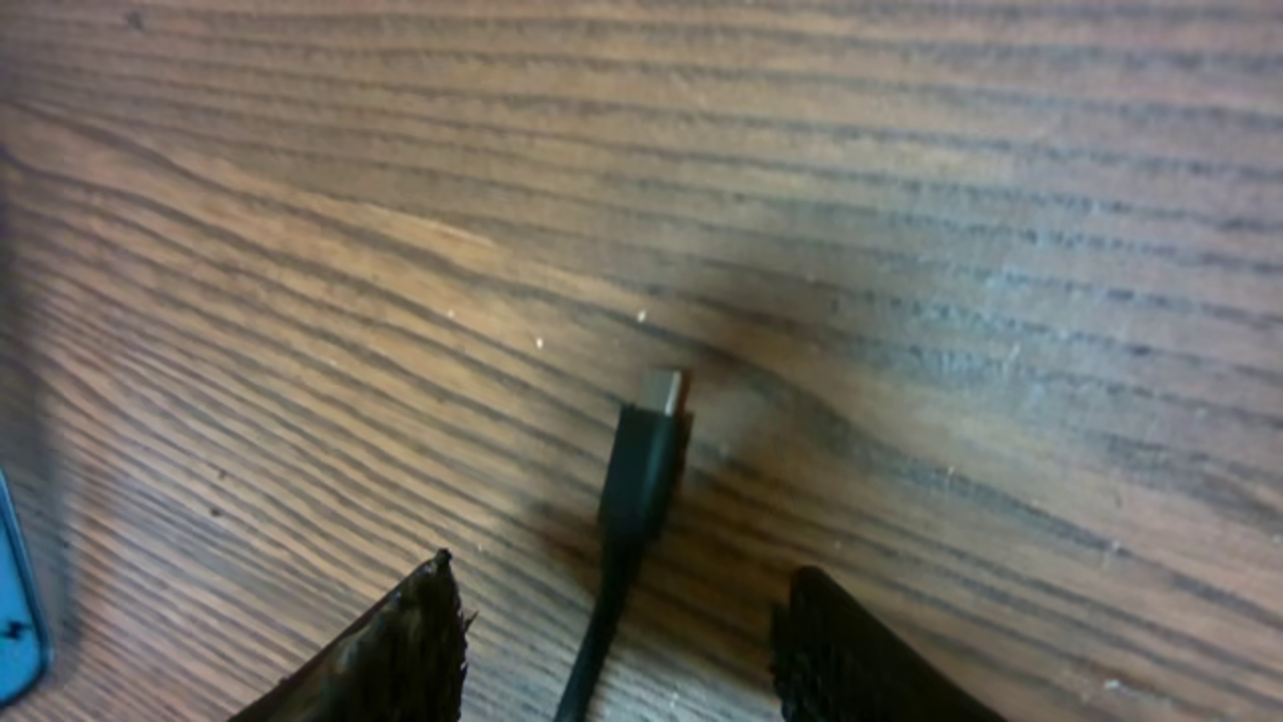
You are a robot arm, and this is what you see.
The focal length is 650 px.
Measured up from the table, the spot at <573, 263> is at 0.0 cm.
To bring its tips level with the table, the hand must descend 1.6 cm.
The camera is 11.0 cm above the table.
